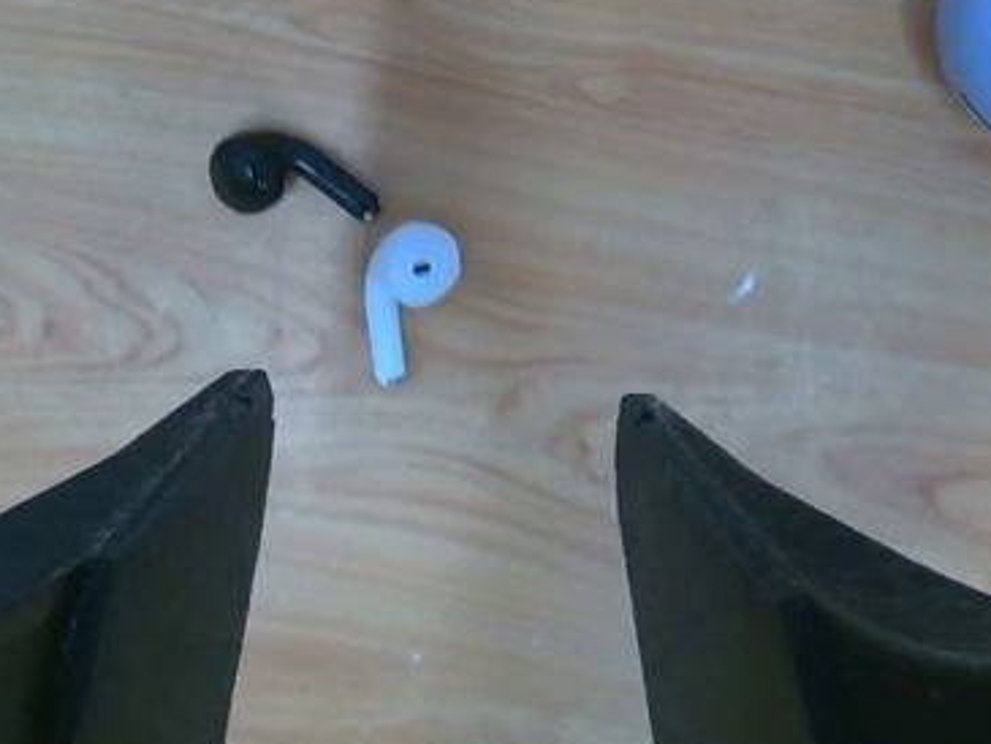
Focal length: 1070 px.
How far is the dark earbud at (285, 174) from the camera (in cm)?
19.7
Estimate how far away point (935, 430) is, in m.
0.211
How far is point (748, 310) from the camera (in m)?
0.208
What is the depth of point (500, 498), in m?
0.219
